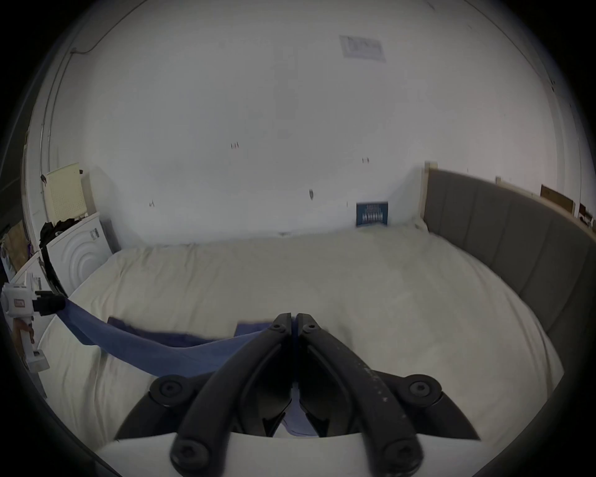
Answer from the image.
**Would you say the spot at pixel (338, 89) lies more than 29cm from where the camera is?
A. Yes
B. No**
A

